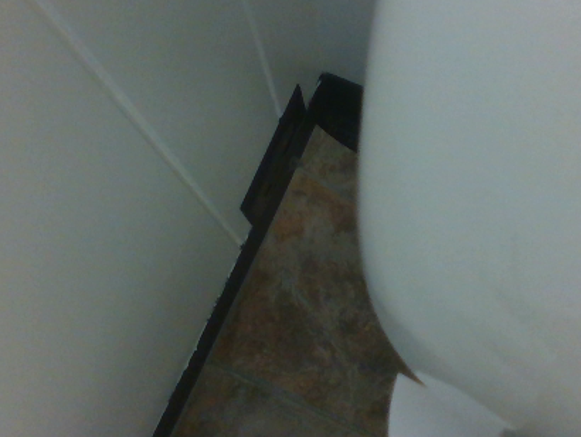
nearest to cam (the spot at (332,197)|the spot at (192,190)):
The spot at (192,190)
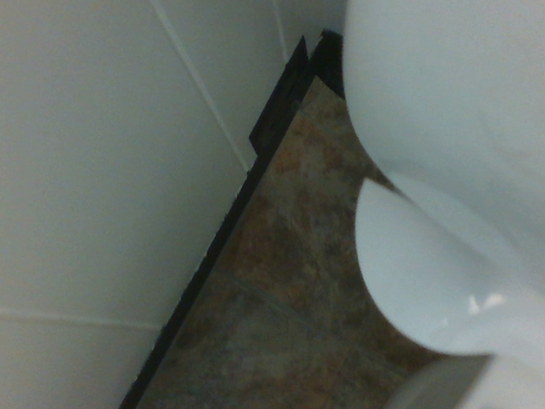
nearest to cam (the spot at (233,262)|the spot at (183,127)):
The spot at (183,127)
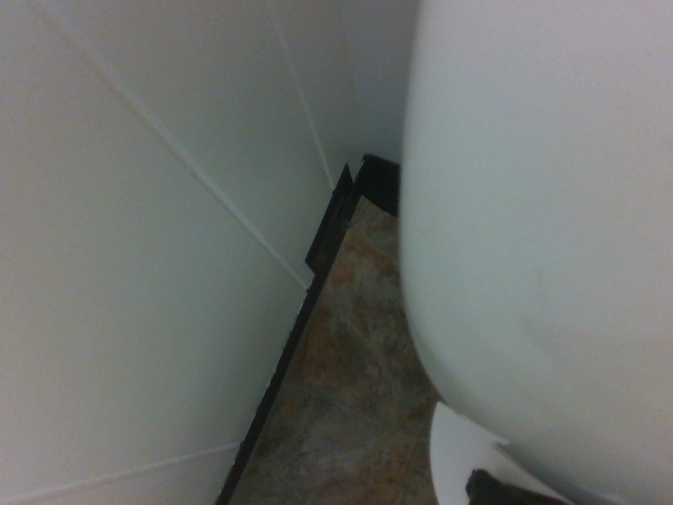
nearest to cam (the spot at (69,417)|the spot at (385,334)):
The spot at (69,417)
